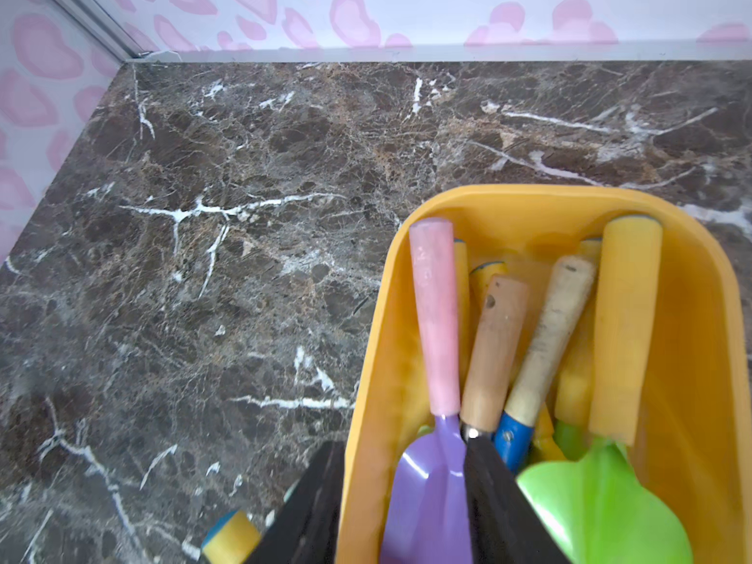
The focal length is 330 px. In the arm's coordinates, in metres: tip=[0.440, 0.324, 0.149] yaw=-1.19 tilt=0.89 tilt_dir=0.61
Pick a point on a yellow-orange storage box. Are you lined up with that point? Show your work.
Yellow-orange storage box: pixel (690, 294)
Where the gripper would land if it went straight down: (446, 442)
Gap right in the picture: about 0.126 m
Gap up in the picture: about 0.066 m
Picture right, in the arm's axes = (cos(yaw), sin(yaw)) = (cos(-1.19), sin(-1.19)) = (0.372, -0.928)
Picture up, in the arm's axes = (-sin(yaw), cos(yaw)) = (0.928, 0.372)
Move = gap right * picture right + gap up * picture up = 0.126 * (0.372, -0.928) + 0.066 * (0.928, 0.372) = (0.108, -0.092) m
Goal = tip + move = (0.440, 0.324) + (0.108, -0.092) = (0.548, 0.232) m
Length of the move = sqrt(0.108^2 + (-0.092)^2) = 0.142 m
Lined up (within 0.02 m)? 0.142 >= 0.02, so no
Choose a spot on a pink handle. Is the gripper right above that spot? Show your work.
Pink handle: pixel (434, 320)
Where the gripper would land if it went straight down: (446, 442)
Gap right in the picture: about 0.001 m
Gap up in the picture: about 0.058 m
Picture right, in the arm's axes = (cos(yaw), sin(yaw)) = (cos(-1.19), sin(-1.19)) = (0.372, -0.928)
Picture up, in the arm's axes = (-sin(yaw), cos(yaw)) = (0.928, 0.372)
Move = gap right * picture right + gap up * picture up = 0.001 * (0.372, -0.928) + 0.058 * (0.928, 0.372) = (0.054, 0.021) m
Goal = tip + move = (0.440, 0.324) + (0.054, 0.021) = (0.494, 0.345) m
Length of the move = sqrt(0.054^2 + 0.021^2) = 0.058 m
Lined up (within 0.02 m)? 0.058 >= 0.02, so no
